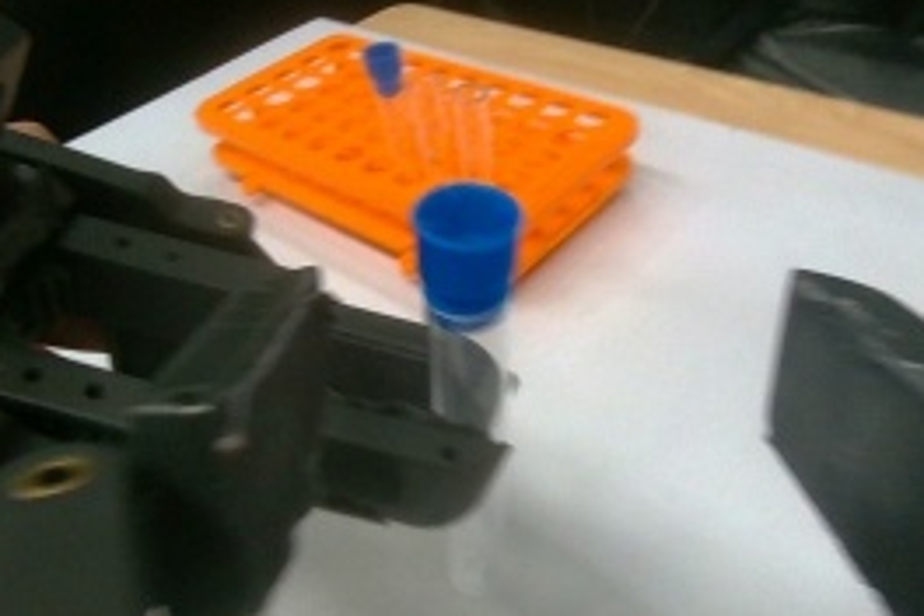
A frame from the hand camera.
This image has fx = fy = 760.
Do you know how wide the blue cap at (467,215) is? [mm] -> 14
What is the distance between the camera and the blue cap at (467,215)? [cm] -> 11.7
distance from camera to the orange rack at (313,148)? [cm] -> 40.7
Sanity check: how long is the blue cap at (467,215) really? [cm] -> 2.2
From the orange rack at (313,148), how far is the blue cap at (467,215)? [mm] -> 308
